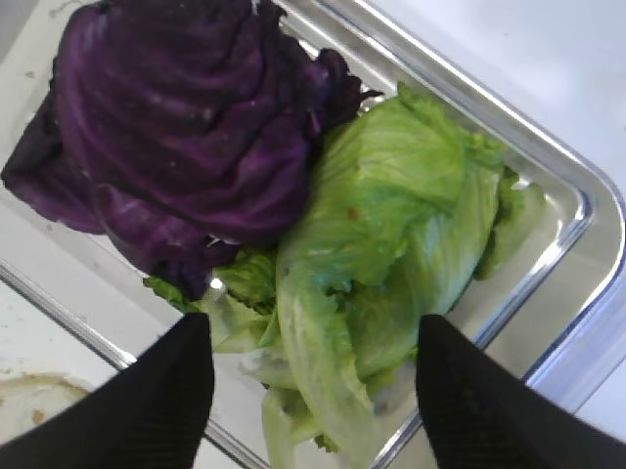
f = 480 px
> I'd like to know the vertical offset, gripper frame, from my fingers' line to the lettuce located at <401, 216>. Tell me briefly.
2.0 cm up.
> Where along the depth axis is the lettuce located at <401, 216>, counting from the camera? Tell me briefly.
Around 15.0 cm.
> Does the lettuce located at <401, 216> appear on the right-hand side relative to the gripper?
Yes
